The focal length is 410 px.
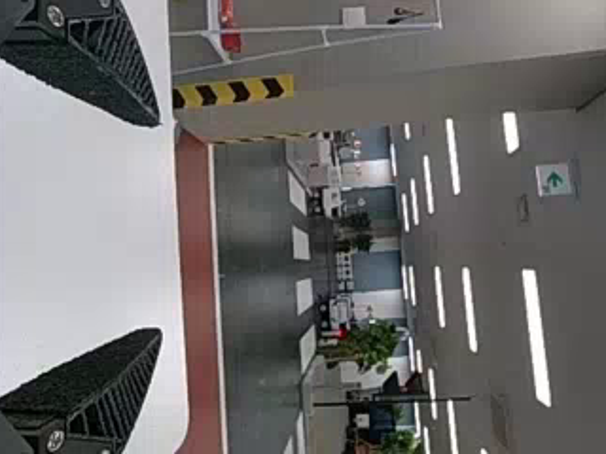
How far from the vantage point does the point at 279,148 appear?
6539 mm

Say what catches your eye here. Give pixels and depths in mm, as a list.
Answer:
- tabletop (76, 227): 449 mm

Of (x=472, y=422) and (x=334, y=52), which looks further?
(x=472, y=422)

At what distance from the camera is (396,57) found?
7.128ft

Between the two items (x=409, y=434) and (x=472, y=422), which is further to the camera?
(x=409, y=434)

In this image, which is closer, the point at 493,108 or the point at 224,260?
the point at 493,108

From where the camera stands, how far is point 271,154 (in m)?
5.93

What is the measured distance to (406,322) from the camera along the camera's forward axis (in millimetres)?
9599

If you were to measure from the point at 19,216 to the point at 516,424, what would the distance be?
544.8 centimetres

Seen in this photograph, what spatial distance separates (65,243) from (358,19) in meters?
2.20

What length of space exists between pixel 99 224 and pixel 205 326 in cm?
260.4

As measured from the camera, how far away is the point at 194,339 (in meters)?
2.73

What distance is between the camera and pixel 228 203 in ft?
12.38

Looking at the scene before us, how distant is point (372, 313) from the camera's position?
31.845 ft

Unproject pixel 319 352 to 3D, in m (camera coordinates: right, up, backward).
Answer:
(0.341, -2.607, -8.512)

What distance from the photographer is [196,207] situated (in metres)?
3.00

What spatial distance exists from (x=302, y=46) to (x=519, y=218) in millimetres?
2904

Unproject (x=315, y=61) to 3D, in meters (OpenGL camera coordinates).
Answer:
(0.069, 0.909, -2.244)
